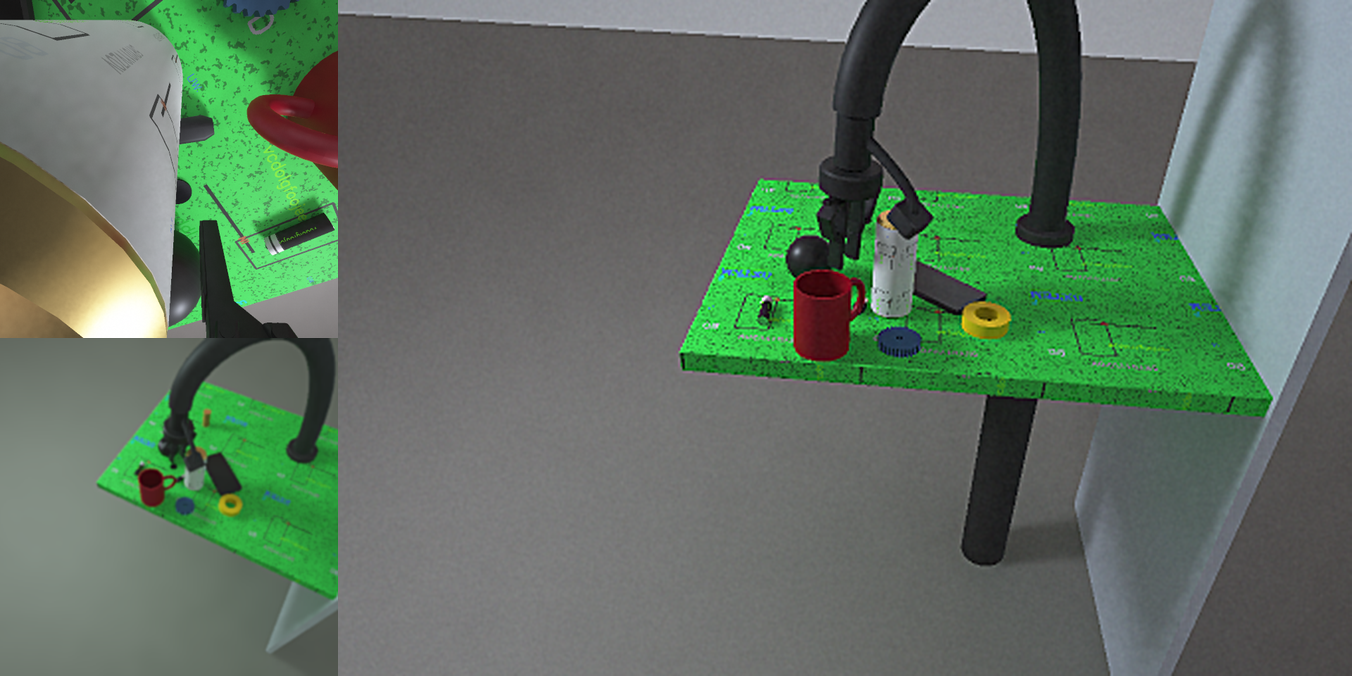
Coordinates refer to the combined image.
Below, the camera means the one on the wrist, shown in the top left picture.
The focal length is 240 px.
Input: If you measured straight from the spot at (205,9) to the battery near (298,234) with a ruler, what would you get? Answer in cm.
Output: It's about 16.3 cm.
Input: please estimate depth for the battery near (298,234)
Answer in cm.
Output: It's roughly 17.7 cm from the lens.
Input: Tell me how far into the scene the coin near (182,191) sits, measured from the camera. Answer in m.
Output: Its depth is about 0.175 m.
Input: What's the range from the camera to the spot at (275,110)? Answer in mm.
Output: It's roughly 112 mm from the lens.
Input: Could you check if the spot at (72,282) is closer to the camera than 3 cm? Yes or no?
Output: yes
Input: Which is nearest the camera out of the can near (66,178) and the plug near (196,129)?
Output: It's the can.
